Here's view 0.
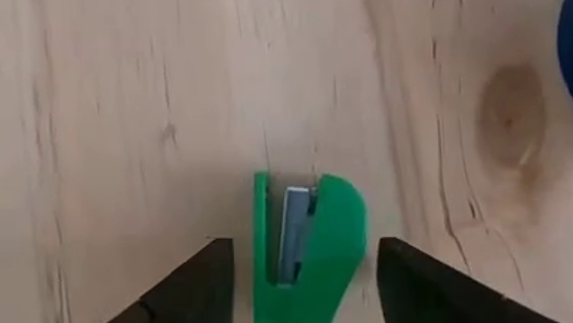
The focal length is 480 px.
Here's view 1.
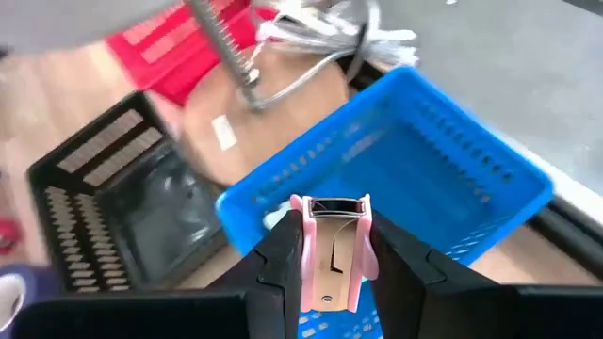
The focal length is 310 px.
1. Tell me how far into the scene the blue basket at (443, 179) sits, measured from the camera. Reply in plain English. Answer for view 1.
By my estimate, the blue basket at (443, 179) is 20.9 cm from the camera.
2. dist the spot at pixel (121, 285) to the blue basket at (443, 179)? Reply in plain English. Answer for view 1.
Taking depth into account, the spot at pixel (121, 285) and the blue basket at (443, 179) are 24.5 cm apart.
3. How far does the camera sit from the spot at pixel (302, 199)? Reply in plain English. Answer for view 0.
The spot at pixel (302, 199) has a depth from the camera of 10.7 cm.
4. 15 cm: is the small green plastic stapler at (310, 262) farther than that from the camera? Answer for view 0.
No.
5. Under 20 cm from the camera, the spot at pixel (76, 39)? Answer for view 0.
Yes.
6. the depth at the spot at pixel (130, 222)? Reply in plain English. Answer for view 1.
The distance between the lens and the spot at pixel (130, 222) is 25.7 cm.
